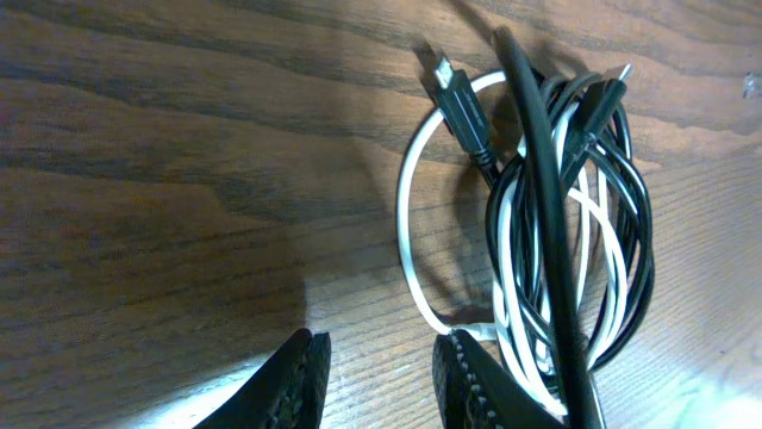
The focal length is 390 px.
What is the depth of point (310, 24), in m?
0.090
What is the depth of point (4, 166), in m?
0.066
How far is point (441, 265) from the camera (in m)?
0.126
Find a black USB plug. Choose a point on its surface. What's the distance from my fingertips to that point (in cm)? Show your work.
Where the fingertips would meet: pixel (379, 351), depth: about 9.5 cm
Black USB plug: pixel (458, 105), depth: about 10.9 cm
Ahead = object depth - fingertip depth = 10.9 - 9.5 = 1.4 cm
Right of the fingertips: about 2.2 cm
Down from the fingertips: about -6.4 cm
Total distance = sqrt(ahead^2 + right^2 + down^2) = sqrt(1.4^2 + 2.2^2 + (-6.4)^2) = 6.9 cm
